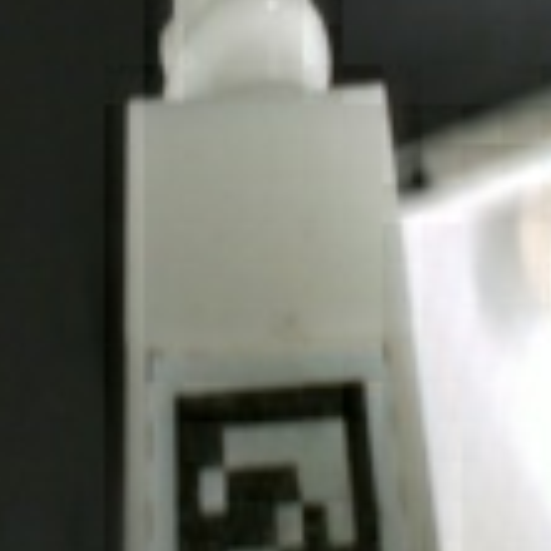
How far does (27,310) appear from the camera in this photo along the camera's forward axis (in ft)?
0.853

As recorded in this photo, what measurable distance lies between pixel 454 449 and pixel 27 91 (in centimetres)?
16.1

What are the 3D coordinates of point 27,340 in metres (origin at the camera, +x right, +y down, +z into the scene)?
(-0.084, 0.012, 0.262)

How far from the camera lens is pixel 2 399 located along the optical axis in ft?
0.867

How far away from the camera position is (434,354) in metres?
0.274

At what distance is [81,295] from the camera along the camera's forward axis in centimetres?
26.1

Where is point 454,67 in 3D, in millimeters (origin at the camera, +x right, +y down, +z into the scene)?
(58, -39, 261)

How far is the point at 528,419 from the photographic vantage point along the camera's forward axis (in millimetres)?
280

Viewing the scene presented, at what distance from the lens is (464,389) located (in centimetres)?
27.7

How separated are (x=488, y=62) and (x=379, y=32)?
0.037 metres

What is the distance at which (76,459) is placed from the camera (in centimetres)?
27.0

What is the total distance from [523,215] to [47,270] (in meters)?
0.160

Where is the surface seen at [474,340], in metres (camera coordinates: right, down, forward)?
(0.068, 0.012, 0.274)

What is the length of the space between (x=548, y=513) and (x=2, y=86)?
205mm

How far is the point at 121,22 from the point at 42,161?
1.45 inches

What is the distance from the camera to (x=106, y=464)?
27.1 centimetres

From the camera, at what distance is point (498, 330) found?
274 millimetres

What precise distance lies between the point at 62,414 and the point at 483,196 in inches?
5.71
